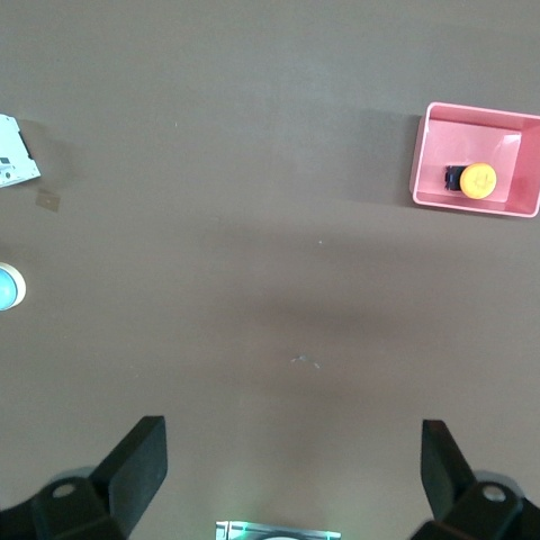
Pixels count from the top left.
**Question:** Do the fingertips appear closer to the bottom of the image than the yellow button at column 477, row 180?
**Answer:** Yes.

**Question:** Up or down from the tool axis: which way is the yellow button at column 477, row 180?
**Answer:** To aim directly at the yellow button at column 477, row 180, the end effector must shift, in its own frame, up.

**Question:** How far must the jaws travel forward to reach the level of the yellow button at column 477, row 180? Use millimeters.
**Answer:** 324 millimeters.

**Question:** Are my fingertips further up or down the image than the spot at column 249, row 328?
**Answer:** The fingertips are further down in the image.

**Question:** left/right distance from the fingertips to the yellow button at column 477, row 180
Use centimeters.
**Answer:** For the yellow button at column 477, row 180: 17.8 centimeters to the right.

